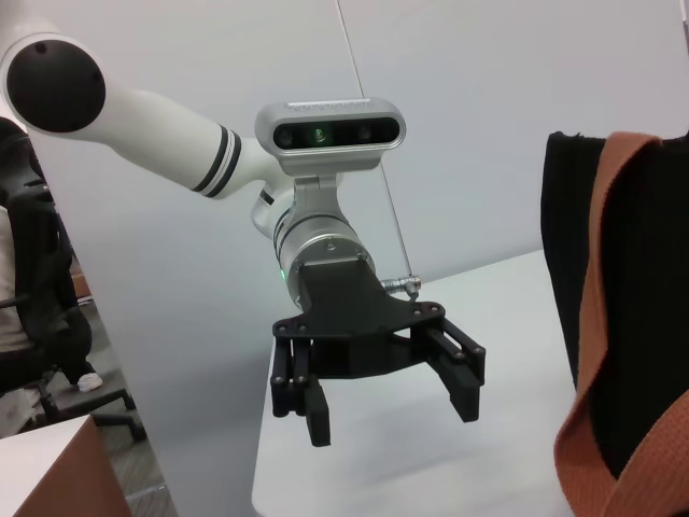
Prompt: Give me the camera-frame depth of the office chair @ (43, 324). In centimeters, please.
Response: 221.9 cm

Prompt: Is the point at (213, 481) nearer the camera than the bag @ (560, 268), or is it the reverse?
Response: the bag @ (560, 268)

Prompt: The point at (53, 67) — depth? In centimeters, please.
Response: 45.2 cm

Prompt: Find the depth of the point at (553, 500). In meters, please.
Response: 0.406 m

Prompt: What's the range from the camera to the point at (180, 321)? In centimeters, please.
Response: 88.3 cm

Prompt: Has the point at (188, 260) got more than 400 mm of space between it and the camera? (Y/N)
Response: Y

